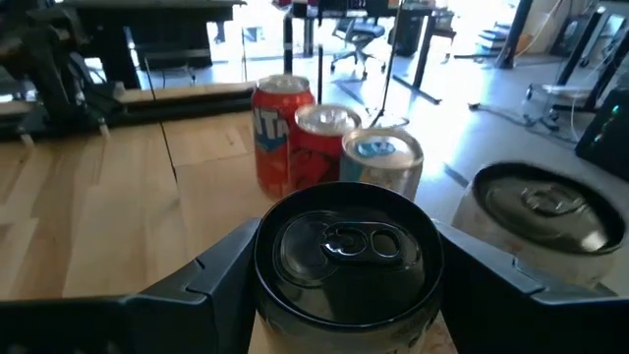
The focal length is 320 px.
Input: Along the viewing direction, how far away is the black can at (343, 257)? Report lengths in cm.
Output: It's roughly 8.3 centimetres from the lens.
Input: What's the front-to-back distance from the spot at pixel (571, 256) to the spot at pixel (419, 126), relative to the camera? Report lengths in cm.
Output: The gap is 251.3 centimetres.
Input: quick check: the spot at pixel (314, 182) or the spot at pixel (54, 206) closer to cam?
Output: The nearer one is the spot at pixel (314, 182).
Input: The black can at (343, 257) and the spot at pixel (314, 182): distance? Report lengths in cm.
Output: They're about 16.9 centimetres apart.
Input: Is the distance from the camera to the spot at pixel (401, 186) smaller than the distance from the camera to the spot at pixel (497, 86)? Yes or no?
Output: Yes
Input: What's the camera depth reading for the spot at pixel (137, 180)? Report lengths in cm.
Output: Depth: 44.8 centimetres.
